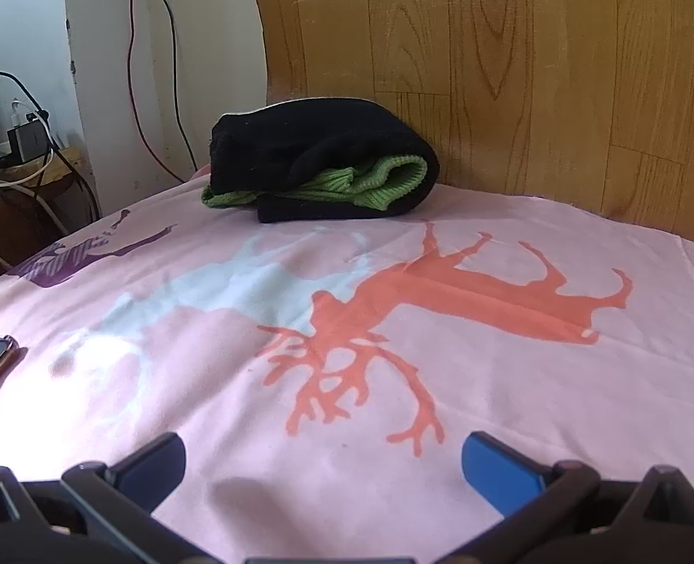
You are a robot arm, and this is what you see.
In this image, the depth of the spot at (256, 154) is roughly 33 centimeters.
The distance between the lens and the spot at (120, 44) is 49 centimeters.
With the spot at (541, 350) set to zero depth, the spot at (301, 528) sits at -7 centimeters.
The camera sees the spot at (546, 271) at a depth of 27 centimeters.
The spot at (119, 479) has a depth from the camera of 9 centimeters.
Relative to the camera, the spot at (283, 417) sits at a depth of 18 centimeters.
